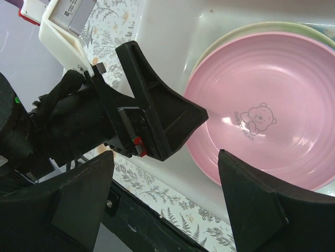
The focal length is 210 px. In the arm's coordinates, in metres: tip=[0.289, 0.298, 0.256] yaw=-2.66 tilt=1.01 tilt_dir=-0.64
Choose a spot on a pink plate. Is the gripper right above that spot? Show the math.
Pink plate: pixel (261, 116)
Spot straight below the gripper: (233, 142)
Offset right in the picture ≈ 0.036 m
Offset up in the picture ≈ 0.035 m
Picture right, in the arm's axes = (cos(yaw), sin(yaw)) = (cos(-2.66), sin(-2.66)) = (-0.886, -0.463)
Picture up, in the arm's axes = (-sin(yaw), cos(yaw)) = (0.463, -0.886)
Move = offset right × picture right + offset up × picture up = 0.036 × (-0.886, -0.463) + 0.035 × (0.463, -0.886) = (-0.016, -0.048) m
Goal = tip + move = (0.289, 0.298) + (-0.016, -0.048) = (0.273, 0.250) m
Distance to move = √((-0.016)² + (-0.048)²) = 0.051 m
Lined up (within 0.02 m)? 0.051 ≥ 0.02, so no
